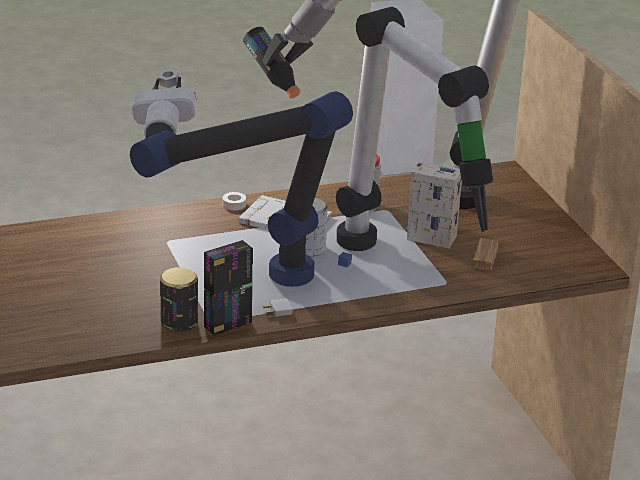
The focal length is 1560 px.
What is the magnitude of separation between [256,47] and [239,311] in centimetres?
73.0

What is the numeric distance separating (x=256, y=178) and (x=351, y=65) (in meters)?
1.005

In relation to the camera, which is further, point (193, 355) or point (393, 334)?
point (393, 334)

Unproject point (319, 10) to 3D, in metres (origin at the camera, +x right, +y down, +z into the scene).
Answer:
(-0.001, -0.503, 3.415)

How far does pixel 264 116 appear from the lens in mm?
3049

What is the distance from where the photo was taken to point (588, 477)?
3.649 m

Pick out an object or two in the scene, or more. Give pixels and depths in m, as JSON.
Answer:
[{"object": "can", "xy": [179, 299], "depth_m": 3.043}]

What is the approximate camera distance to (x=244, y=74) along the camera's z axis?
5749 millimetres

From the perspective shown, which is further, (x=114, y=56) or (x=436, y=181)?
(x=114, y=56)

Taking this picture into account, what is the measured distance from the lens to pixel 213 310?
10.007 feet

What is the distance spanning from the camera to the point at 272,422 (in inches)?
152.42

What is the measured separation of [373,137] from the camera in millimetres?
3263

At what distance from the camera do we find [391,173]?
16.632ft

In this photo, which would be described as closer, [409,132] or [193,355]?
[193,355]

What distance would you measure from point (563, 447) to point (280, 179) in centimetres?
161.0

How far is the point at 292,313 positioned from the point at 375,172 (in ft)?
1.598

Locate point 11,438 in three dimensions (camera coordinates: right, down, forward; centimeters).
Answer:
(-74.9, 48.2, 377.9)

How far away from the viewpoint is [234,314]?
3.085 metres
